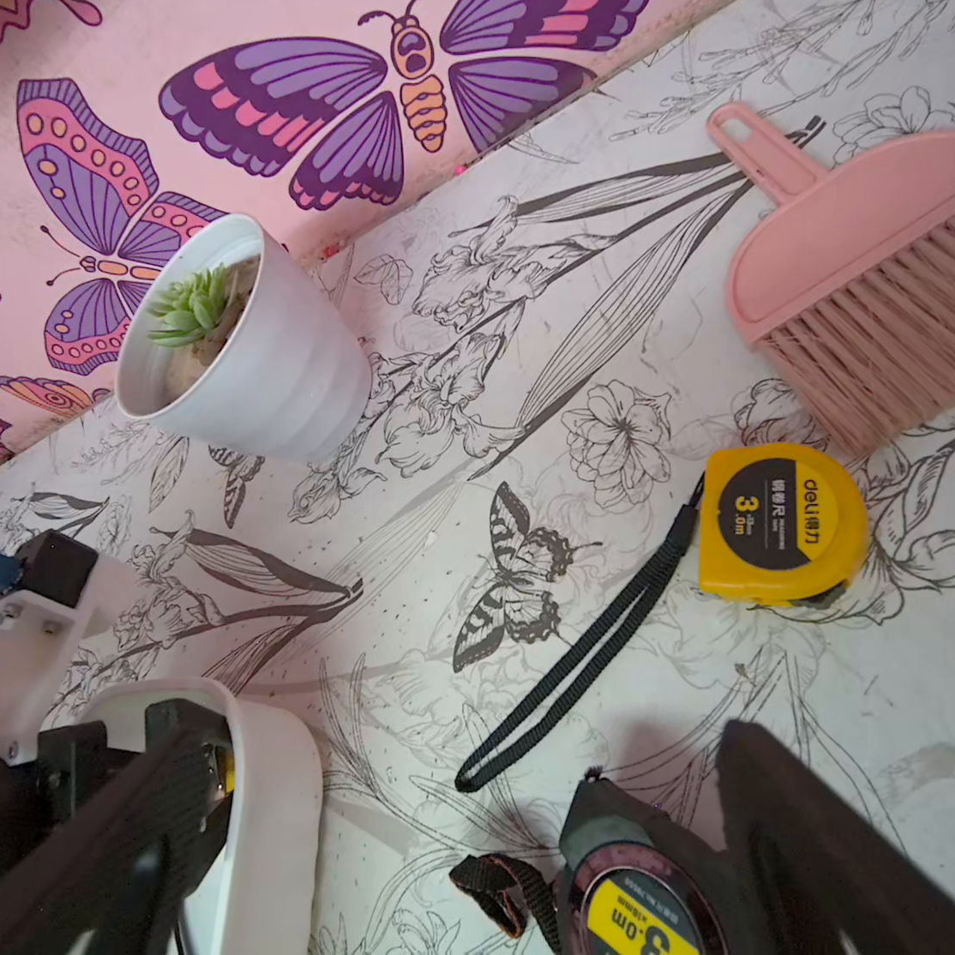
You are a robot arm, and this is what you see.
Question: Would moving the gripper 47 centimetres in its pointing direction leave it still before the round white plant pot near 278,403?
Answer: no

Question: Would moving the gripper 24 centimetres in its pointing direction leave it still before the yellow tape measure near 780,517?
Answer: no

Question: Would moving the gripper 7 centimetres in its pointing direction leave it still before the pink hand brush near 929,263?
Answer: yes

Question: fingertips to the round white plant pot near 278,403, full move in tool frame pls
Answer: left: 107 millimetres, then down: 47 millimetres, then forward: 239 millimetres

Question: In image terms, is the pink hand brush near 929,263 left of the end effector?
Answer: no

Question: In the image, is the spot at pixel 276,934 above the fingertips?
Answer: no

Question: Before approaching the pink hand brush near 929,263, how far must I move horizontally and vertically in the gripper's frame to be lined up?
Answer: right: 186 millimetres, then up: 41 millimetres

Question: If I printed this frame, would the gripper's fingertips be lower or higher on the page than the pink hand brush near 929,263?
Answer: lower

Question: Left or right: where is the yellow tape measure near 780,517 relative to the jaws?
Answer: right

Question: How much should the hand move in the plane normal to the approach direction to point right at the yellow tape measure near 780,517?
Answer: right: 115 millimetres, then down: 32 millimetres

